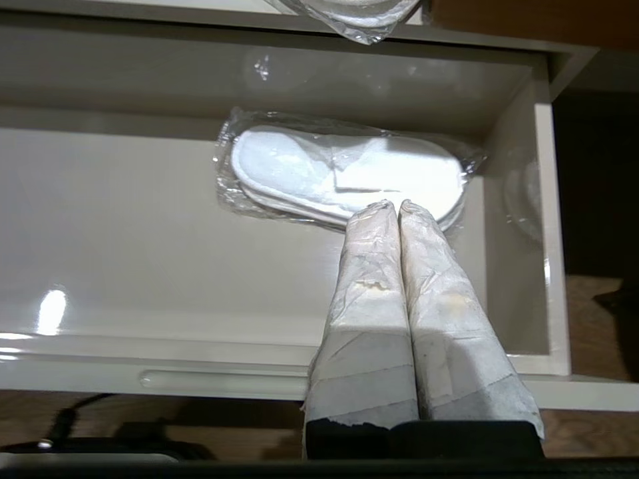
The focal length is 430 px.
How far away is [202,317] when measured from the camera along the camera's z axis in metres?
0.494

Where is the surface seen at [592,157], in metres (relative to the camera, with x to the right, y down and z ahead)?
(0.646, -0.195, 0.956)

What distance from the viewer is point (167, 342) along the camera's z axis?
455 mm

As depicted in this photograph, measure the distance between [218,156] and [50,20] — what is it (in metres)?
0.203

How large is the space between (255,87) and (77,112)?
0.248m

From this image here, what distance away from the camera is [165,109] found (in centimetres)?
53.7

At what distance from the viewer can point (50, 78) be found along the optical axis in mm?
489

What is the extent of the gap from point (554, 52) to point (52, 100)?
0.557 meters

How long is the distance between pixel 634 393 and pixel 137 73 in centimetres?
52.5

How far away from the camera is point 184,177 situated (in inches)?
21.09

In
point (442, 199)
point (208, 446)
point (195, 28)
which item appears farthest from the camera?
point (208, 446)

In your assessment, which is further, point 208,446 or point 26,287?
point 208,446

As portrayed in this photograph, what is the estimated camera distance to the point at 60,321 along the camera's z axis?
19.57 inches

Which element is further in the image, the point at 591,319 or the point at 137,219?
the point at 591,319

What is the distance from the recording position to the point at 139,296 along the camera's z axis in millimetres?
502

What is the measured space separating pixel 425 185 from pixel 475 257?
11.0cm

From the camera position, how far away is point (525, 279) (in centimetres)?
39.2

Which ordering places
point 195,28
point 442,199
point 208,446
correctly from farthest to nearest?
point 208,446, point 442,199, point 195,28

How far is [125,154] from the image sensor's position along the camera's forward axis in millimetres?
544

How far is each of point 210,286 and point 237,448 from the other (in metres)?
0.467

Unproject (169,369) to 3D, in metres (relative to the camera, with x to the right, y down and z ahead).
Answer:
(-0.098, 0.085, 0.289)

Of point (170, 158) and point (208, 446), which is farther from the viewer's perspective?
point (208, 446)

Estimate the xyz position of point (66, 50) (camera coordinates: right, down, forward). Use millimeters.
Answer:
(-241, -181, 431)
